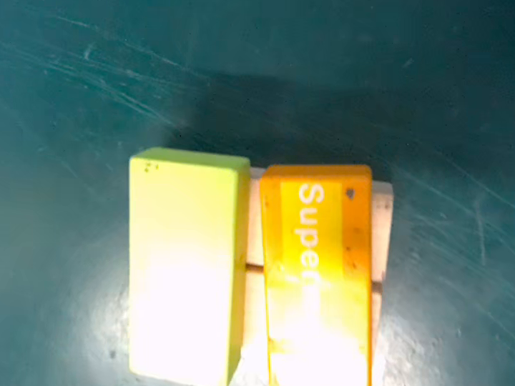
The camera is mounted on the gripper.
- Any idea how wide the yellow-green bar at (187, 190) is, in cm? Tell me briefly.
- Edge to edge, the yellow-green bar at (187, 190) spans 3.2 cm.
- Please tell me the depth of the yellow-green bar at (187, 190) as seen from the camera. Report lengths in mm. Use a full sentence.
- Measured from the camera, the yellow-green bar at (187, 190) is 127 mm away.
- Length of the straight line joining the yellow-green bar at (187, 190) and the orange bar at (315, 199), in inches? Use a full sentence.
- Taking depth into account, the yellow-green bar at (187, 190) and the orange bar at (315, 199) are 1.3 in apart.
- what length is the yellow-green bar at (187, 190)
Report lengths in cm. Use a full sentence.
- Judging from the image, the yellow-green bar at (187, 190) is about 6.2 cm long.
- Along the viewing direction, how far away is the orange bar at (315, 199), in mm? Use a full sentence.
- The range from the camera to the orange bar at (315, 199) is 122 mm.
